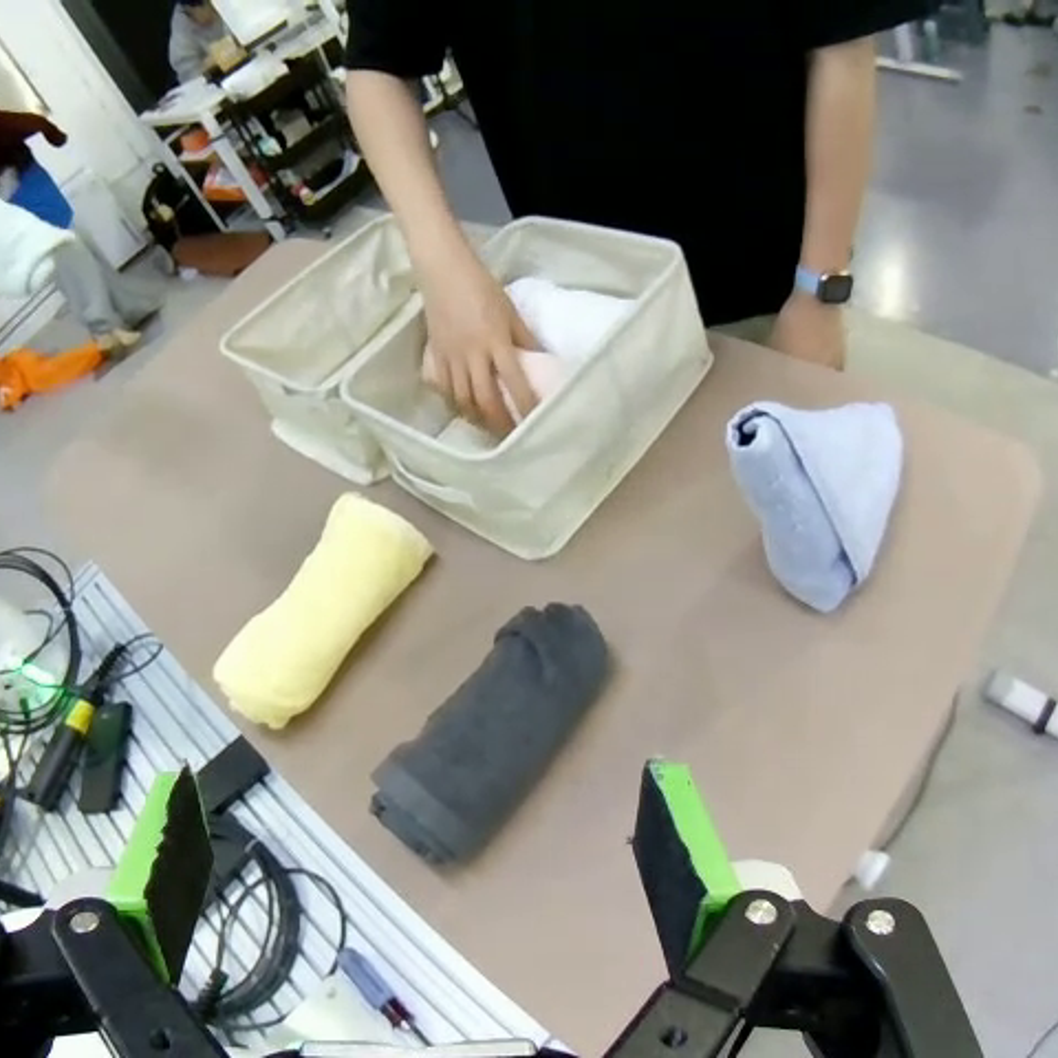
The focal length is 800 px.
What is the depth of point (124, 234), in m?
4.04
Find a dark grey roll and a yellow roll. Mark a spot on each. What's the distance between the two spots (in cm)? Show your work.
Dark grey roll: pixel (492, 730), depth ≈ 53.6 cm
Yellow roll: pixel (322, 607), depth ≈ 66.9 cm
Offset in the image plane ≈ 15.2 cm
Depth offset = 66.9 - 53.6 = 13.3 cm
Straight-line distance = √(offset in the image plane² + depth offset²) = √(15.2² + 13.3²) = 20.2 cm
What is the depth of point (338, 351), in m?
0.96
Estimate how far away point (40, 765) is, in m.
0.95
